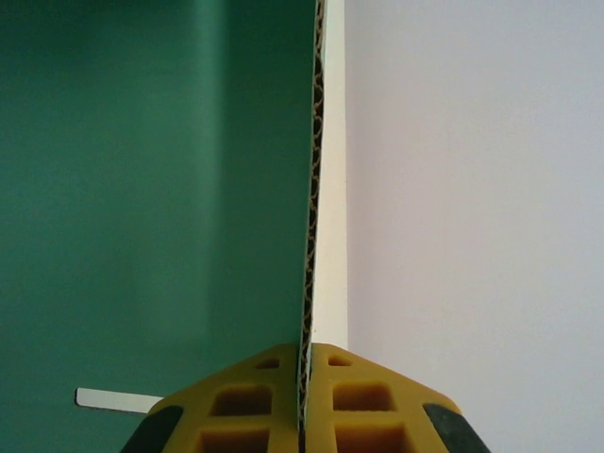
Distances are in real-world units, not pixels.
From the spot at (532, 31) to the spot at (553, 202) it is 19 cm.
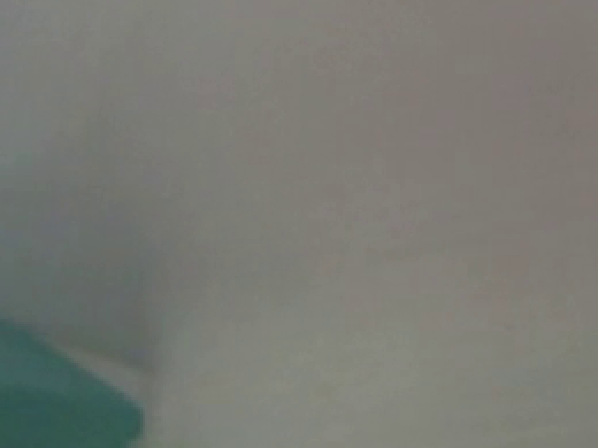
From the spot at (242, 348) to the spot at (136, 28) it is 7 cm.
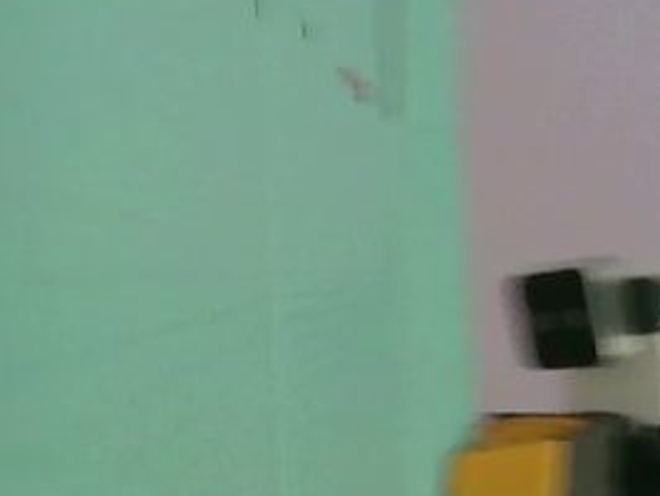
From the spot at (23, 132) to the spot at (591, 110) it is 71 cm.
